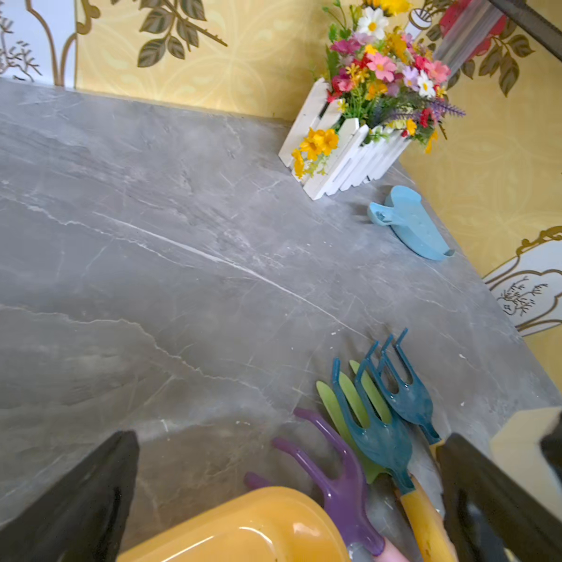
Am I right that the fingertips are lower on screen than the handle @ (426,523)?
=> No.
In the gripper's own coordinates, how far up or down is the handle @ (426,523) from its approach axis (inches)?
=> You'd move 7.6 in down.
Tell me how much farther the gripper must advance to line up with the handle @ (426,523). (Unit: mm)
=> Around 76 mm to go.
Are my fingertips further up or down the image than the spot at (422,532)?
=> In the image, the fingertips appear further up.
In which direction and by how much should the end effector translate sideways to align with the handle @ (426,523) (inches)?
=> About 4.6 in to the right, I think.
